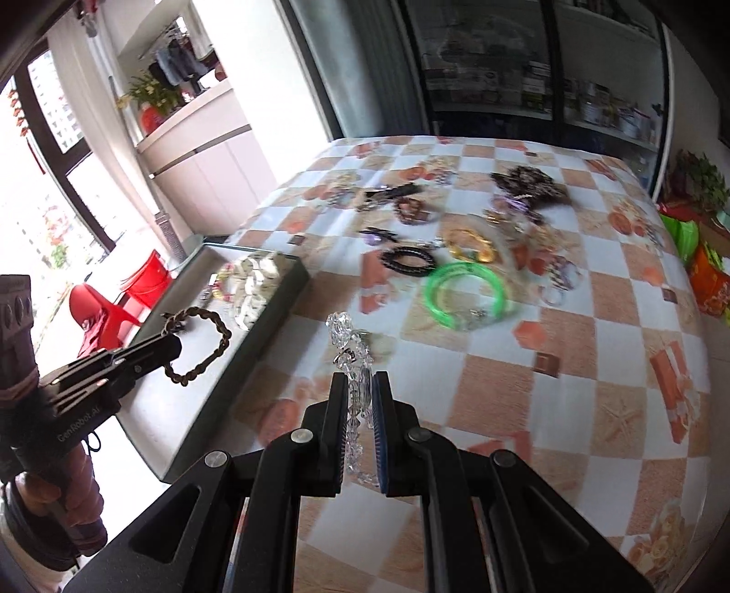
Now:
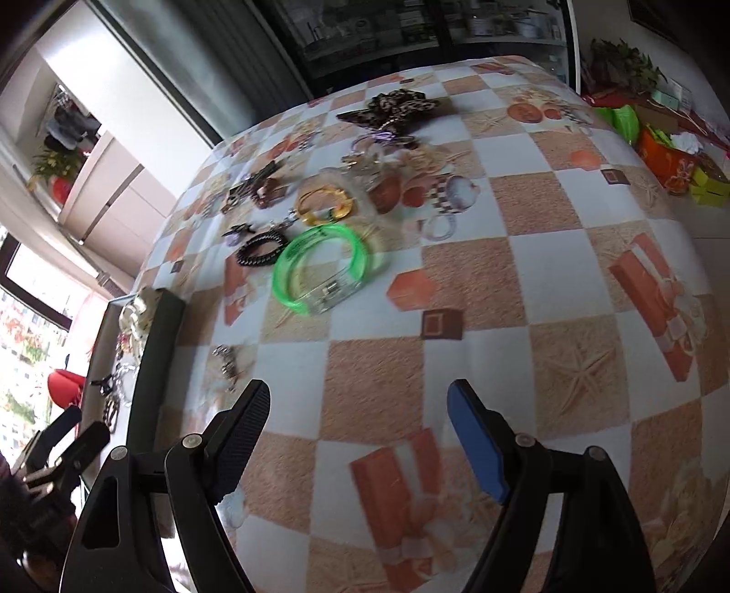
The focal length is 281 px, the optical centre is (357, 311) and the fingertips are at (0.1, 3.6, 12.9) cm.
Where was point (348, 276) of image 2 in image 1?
[491, 310]
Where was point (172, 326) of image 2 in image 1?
[291, 294]
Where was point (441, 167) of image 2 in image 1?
[558, 249]
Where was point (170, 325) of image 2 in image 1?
[291, 293]
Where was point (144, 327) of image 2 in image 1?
[264, 287]
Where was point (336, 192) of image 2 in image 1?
[478, 238]
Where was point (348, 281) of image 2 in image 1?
[489, 314]
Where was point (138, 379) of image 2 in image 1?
[249, 332]
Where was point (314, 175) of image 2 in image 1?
[456, 214]
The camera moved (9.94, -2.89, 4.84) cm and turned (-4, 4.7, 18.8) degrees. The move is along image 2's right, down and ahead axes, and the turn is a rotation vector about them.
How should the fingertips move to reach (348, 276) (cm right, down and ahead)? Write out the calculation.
Same point in image 1: (491, 310)
Lens distortion: too large to triangulate
Estimated depth ≈ 19.7 cm
Right of the camera = (x − centre x) × depth / focal length = (348 − 357) × 19.7 / 281 = -0.6 cm
Down from the camera = (y − centre y) × depth / focal length = (276 − 311) × 19.7 / 281 = -2.5 cm
Offset = (right, down, depth) − fingertips = (-0.6, -2.5, 19.7) − (0.1, 3.6, 12.9) = (-0.7, -6.1, 6.8) cm
Would the fingertips close on that exact spot? no
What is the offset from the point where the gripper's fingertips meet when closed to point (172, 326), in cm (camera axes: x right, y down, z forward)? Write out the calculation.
Same point in image 1: (291, 294)
Lens distortion: too large to triangulate
Estimated depth ≈ 26.1 cm
Right of the camera ≈ -20.5 cm
Down from the camera ≈ 1.6 cm
Offset = (right, down, depth) − fingertips = (-20.5, 1.6, 26.1) − (0.1, 3.6, 12.9) = (-20.6, -2.0, 13.2) cm
Would the fingertips close on that exact spot? no
